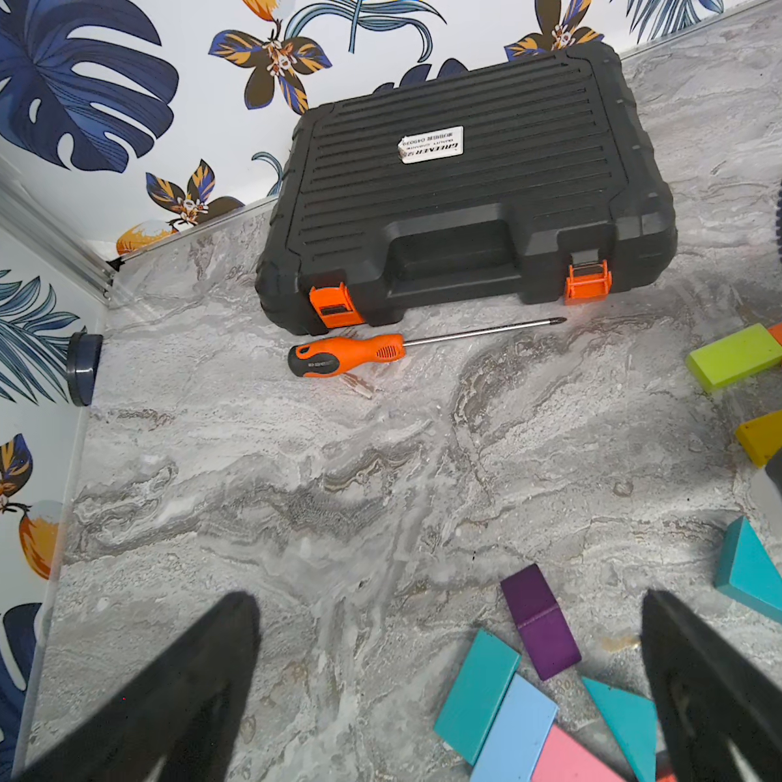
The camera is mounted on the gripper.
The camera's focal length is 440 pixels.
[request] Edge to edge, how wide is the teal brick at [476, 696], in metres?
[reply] 0.030 m
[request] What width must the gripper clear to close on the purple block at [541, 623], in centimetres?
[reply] 2.9 cm
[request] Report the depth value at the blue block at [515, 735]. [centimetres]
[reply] 25.4 cm
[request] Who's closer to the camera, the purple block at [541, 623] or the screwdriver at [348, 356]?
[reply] The purple block
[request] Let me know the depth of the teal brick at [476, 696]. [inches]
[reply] 10.6 in
